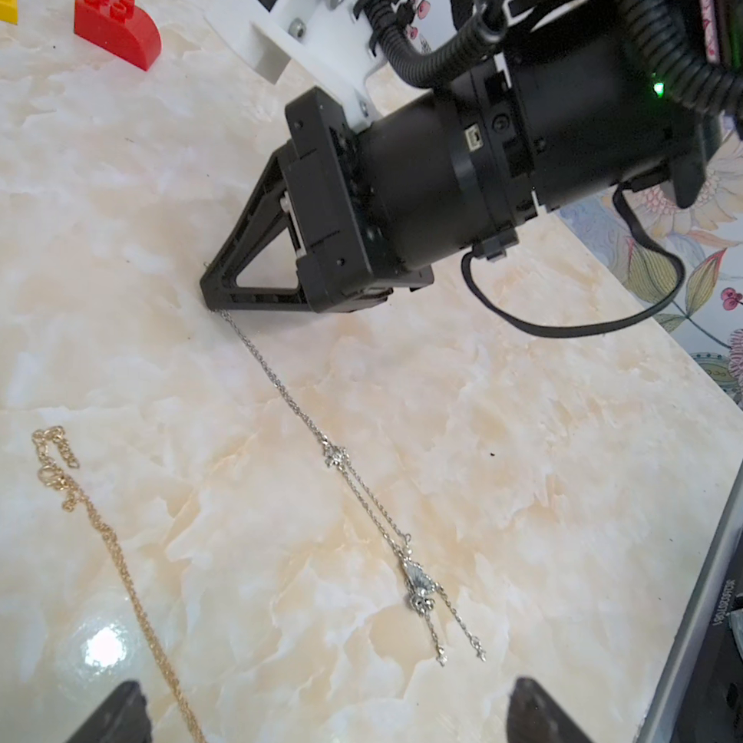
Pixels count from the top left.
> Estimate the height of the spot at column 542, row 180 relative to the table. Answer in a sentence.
It's 13.3 centimeters up.
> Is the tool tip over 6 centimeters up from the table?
yep
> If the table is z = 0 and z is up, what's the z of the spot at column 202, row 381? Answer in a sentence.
Its height is 0.0 centimeters.
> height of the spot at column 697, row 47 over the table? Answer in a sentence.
Its height is 18.1 centimeters.
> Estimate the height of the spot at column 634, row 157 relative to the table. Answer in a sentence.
Its height is 15.3 centimeters.
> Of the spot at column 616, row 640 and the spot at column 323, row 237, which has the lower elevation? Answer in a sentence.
The spot at column 616, row 640 is lower.
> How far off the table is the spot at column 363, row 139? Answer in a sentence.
Its height is 10.5 centimeters.
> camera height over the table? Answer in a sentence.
It's 19.7 centimeters up.
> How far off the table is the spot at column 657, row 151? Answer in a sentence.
It's 15.8 centimeters up.
